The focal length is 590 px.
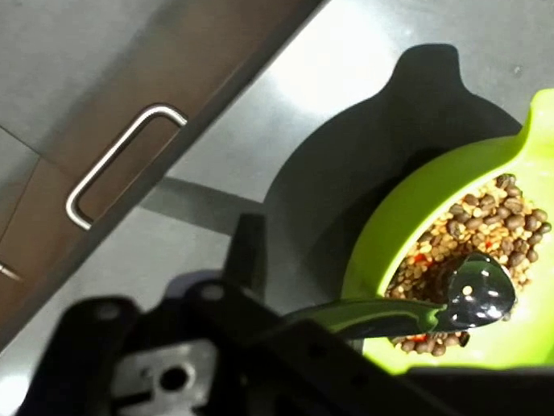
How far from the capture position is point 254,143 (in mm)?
308

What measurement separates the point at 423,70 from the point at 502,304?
0.497ft

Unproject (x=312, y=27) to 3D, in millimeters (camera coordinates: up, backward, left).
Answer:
(91, -293, -18)

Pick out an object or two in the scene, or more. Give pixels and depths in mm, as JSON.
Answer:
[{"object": "black spoon", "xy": [478, 297], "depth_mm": 343}]

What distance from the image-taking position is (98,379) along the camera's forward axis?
0.306ft

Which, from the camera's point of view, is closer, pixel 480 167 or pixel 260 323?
pixel 260 323

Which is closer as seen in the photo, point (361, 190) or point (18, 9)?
point (361, 190)

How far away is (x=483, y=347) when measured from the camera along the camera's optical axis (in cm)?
38.5

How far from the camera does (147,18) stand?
44.23 inches

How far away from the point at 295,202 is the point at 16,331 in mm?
158

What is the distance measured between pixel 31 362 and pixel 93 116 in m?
0.909

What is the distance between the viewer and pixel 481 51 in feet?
1.050

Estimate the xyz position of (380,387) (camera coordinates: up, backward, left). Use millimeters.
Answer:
(-25, -83, -15)

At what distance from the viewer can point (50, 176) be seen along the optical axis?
1183 mm

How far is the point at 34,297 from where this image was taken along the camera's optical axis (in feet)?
1.057

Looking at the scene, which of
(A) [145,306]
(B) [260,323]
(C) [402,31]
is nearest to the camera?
(B) [260,323]

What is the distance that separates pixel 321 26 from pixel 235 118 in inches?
2.52

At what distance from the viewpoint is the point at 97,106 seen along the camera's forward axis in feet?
3.803
